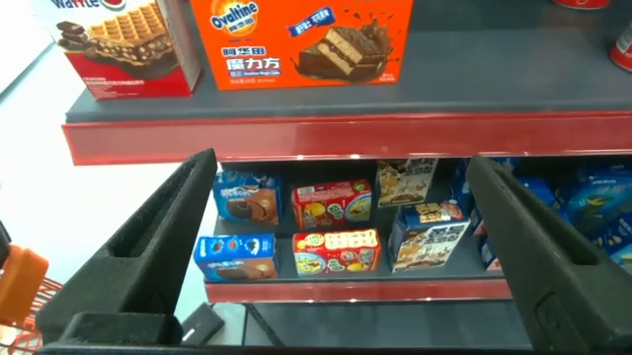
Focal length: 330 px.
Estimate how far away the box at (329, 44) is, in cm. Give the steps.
Real size ≈ 16.3 cm
Edges: (203, 44), (404, 44)
Size in pixels = 404 - 203 = 201 px
Depth = focal length × real size / size in pixels = 330 × 16.3 / 201 = 26.8 cm
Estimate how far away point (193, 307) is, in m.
1.011
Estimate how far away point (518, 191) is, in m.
0.103
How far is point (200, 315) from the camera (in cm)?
96.0
